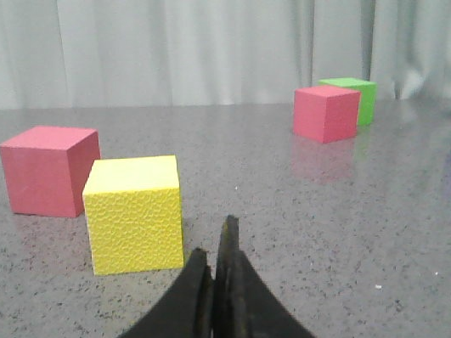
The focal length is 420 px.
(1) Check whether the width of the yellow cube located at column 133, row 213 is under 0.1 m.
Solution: Yes.
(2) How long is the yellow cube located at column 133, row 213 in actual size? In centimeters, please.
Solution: close to 8.3 cm
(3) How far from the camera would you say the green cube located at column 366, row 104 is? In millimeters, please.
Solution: Estimated at 612 mm.
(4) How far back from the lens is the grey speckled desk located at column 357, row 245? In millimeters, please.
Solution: It's about 310 mm away.
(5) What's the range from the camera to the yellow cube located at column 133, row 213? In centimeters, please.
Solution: 26.4 cm from the camera.
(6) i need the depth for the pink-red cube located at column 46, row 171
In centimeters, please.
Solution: 34.5 cm, roughly.
